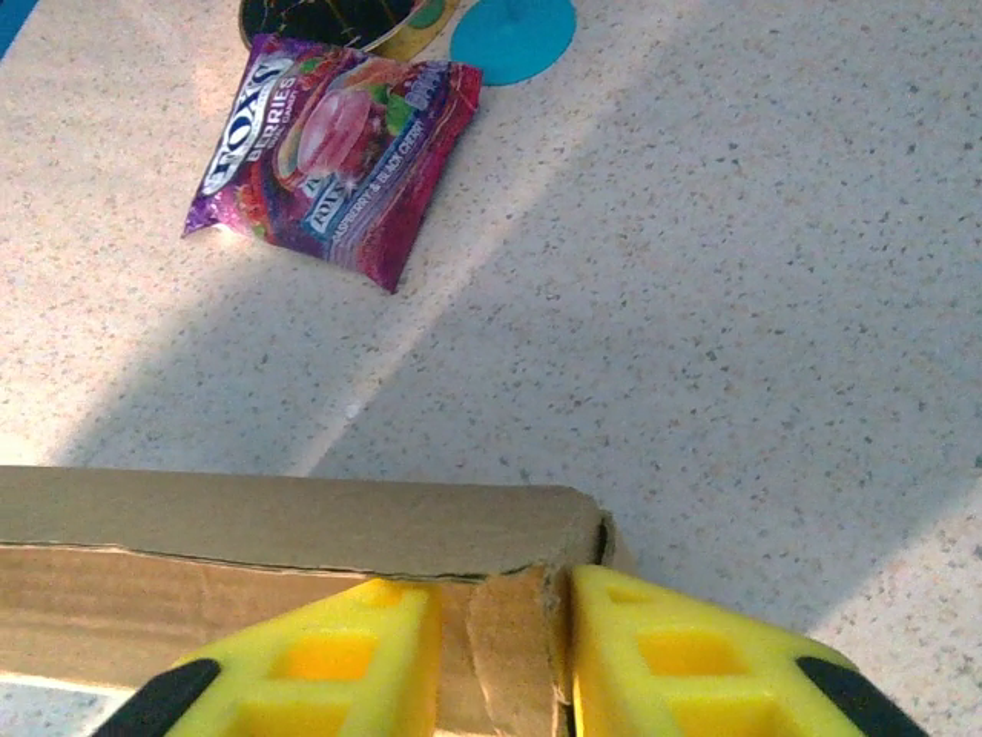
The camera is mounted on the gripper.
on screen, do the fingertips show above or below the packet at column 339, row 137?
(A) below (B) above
(A) below
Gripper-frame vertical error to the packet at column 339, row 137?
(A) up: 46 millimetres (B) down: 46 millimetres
(A) up: 46 millimetres
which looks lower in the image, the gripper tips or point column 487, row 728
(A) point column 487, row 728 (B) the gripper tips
(A) point column 487, row 728
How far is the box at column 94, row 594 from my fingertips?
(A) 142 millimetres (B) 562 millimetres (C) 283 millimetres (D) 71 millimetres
(D) 71 millimetres
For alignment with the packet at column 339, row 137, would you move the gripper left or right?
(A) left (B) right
(A) left
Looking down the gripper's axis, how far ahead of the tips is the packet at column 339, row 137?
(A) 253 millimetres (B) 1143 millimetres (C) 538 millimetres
(A) 253 millimetres
